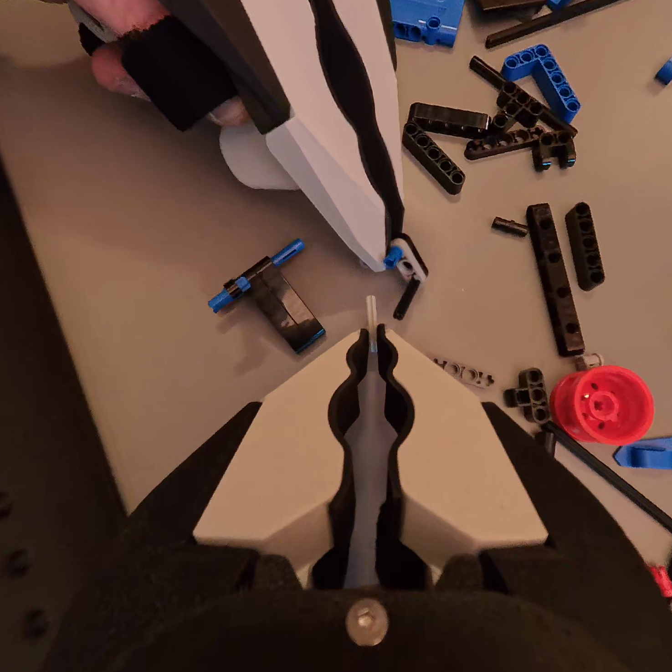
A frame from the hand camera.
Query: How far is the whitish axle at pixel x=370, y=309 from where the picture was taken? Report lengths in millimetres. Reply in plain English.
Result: The camera is 153mm from the whitish axle at pixel x=370, y=309.
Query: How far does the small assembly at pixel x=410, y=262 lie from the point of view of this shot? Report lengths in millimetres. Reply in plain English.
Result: That's 154mm.
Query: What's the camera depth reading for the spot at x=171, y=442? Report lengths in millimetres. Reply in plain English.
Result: The depth is 160mm.
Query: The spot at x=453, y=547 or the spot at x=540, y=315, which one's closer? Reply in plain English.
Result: The spot at x=453, y=547 is nearer.
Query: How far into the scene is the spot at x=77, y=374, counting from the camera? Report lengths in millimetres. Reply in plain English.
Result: Somewhere near 171mm.
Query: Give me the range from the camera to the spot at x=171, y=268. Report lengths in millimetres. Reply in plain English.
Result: Approximately 179mm.
